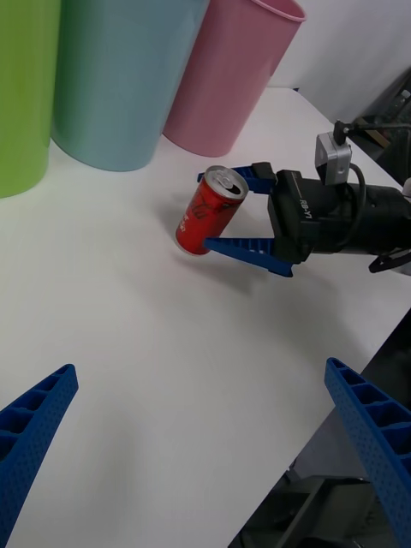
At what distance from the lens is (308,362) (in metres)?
0.391

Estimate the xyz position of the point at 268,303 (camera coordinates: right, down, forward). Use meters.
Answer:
(0.082, 0.035, 0.429)

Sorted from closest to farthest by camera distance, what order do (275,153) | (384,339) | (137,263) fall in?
(137,263) < (384,339) < (275,153)

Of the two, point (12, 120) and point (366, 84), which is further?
point (366, 84)

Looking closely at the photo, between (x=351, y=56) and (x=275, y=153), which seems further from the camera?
(x=351, y=56)

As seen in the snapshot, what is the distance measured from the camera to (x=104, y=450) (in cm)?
26.5

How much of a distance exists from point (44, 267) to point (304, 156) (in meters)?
0.587

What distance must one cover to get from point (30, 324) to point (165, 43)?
31.0 cm

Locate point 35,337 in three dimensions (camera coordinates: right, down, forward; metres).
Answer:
(-0.151, 0.055, 0.298)

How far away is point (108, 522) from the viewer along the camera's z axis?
23.8 centimetres

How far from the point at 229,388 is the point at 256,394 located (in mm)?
30

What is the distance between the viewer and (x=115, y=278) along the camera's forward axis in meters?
0.365

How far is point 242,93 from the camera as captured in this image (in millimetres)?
489

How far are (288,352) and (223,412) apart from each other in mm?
116

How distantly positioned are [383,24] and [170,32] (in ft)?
3.188

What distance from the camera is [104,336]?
0.323 metres

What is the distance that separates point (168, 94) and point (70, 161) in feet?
0.500

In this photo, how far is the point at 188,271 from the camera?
16.14 inches

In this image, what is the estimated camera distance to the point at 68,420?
269mm

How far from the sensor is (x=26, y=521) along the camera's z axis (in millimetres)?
224

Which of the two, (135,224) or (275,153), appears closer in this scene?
(135,224)

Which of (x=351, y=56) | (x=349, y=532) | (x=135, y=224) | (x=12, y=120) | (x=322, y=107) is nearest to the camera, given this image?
(x=12, y=120)

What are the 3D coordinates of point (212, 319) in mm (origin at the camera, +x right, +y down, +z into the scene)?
(10, 50, 381)
